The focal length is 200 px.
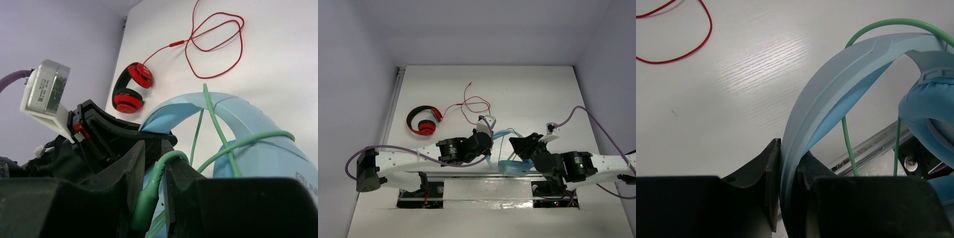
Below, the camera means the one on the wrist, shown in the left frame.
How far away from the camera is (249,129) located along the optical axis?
0.456 ft

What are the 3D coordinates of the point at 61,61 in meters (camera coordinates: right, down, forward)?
(-0.378, -0.228, 0.747)

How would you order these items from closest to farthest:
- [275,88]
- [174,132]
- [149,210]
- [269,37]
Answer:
1. [149,210]
2. [275,88]
3. [269,37]
4. [174,132]

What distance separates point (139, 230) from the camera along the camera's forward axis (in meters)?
0.089

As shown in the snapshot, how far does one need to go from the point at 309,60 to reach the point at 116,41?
2.630 feet

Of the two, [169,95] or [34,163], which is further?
[169,95]

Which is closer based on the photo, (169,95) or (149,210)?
(149,210)

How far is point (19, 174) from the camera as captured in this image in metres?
0.179

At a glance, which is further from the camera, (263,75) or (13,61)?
(13,61)

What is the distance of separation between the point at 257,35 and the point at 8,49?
73.7 cm

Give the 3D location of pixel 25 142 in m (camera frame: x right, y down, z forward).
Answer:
(-0.452, 0.075, 0.656)

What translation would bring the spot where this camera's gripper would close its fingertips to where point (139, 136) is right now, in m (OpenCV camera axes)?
(-0.018, -0.001, 0.078)

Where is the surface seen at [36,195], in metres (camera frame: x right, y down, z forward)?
(-0.021, 0.013, 0.032)

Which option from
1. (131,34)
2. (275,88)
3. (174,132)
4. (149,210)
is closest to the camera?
(149,210)

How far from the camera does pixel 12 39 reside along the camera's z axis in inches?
25.35

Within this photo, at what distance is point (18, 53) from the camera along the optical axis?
0.653 m

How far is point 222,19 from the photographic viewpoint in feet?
1.598

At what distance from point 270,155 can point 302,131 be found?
239mm

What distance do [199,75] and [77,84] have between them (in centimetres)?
52.2

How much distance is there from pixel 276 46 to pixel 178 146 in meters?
0.292

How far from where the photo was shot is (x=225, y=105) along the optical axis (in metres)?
0.158

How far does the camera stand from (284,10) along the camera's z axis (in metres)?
0.382

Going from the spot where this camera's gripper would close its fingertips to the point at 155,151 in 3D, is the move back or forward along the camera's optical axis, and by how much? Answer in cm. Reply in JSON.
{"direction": "forward", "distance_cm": 9.8}

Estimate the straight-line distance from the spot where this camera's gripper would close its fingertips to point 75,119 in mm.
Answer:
98

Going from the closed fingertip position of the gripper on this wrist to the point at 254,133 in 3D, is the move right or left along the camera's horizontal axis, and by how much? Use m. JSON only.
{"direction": "right", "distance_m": 0.072}

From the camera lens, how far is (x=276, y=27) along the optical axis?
15.13 inches

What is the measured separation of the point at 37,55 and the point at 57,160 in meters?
0.651
